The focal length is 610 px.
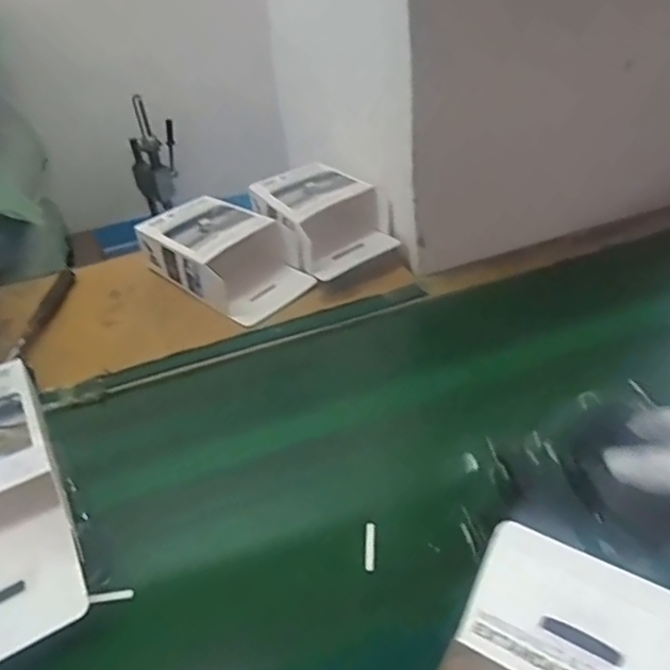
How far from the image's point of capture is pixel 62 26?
2.202m

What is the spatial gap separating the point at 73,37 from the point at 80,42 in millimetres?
25

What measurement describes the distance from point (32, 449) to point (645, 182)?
1.504 metres

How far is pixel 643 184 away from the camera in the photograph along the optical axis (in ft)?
4.966

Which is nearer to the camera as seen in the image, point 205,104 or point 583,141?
point 583,141

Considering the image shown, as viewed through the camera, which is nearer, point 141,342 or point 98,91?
point 141,342

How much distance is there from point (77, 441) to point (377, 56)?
27.90 inches

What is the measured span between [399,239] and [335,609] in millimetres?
533

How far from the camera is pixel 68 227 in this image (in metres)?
2.715

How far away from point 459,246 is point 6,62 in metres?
1.820

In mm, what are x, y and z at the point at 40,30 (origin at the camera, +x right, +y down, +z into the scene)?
(-1062, -1100, 2203)

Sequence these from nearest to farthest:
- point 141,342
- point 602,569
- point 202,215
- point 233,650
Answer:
1. point 602,569
2. point 233,650
3. point 141,342
4. point 202,215

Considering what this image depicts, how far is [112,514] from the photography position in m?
0.594

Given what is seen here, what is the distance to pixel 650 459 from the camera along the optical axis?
17.14 inches

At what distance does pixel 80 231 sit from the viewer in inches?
105.96

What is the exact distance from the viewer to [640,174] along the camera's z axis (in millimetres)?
1486

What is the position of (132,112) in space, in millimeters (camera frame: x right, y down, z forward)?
(-810, -890, 2441)

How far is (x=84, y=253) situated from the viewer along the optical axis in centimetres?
270.9

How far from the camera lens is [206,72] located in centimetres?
233.5

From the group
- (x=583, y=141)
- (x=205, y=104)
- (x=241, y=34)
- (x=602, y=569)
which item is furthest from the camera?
(x=205, y=104)

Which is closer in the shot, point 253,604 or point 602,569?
point 602,569

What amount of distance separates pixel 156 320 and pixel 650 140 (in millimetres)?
1189

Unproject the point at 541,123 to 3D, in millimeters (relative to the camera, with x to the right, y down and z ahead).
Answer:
(477, -487, 1416)
